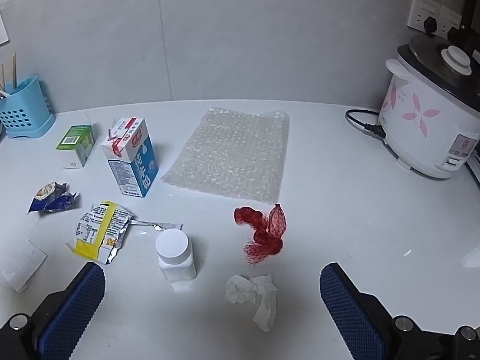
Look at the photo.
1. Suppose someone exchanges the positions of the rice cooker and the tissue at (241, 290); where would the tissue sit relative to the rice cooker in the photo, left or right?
right
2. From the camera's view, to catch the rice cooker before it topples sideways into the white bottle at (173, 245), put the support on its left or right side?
left
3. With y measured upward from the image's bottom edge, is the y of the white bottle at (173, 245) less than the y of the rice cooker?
yes
